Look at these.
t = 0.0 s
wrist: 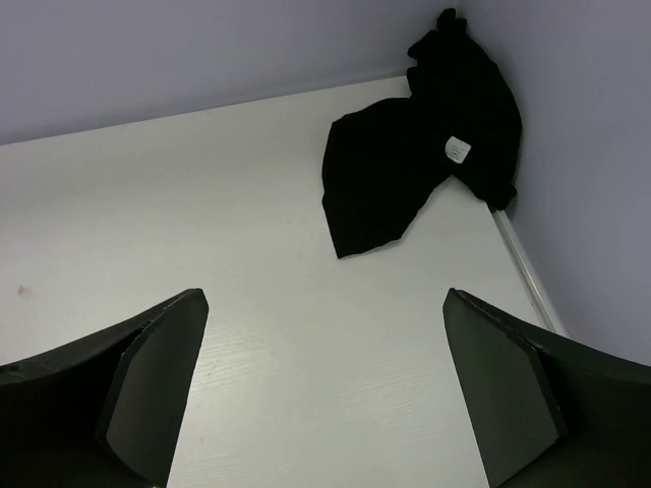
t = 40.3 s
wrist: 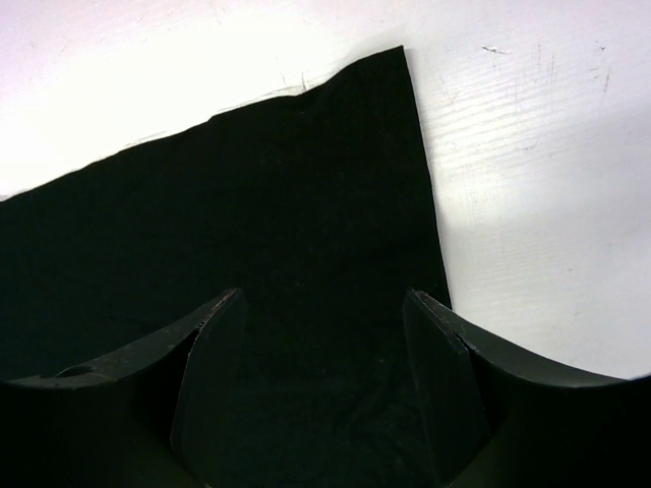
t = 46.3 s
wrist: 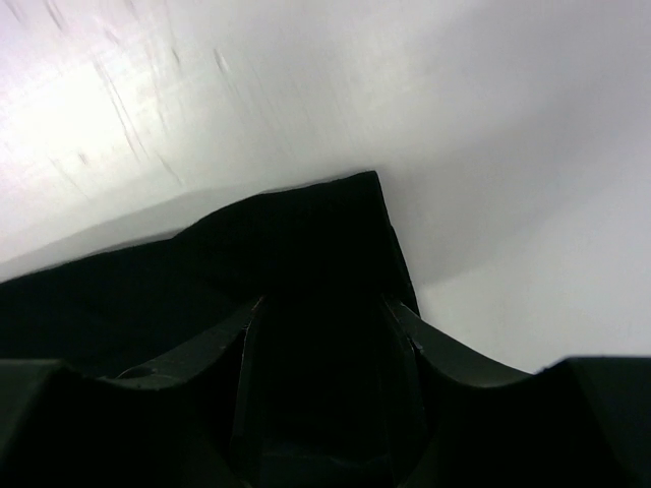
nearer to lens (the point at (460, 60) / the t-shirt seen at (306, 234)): the point at (460, 60)
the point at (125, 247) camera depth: 14.6 cm
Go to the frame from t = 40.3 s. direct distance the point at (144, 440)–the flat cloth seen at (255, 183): 16.3 cm
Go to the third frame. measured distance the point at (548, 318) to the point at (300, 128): 12.3 cm
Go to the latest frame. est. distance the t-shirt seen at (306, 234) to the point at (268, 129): 3.9 cm
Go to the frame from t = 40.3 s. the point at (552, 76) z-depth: 18.0 cm
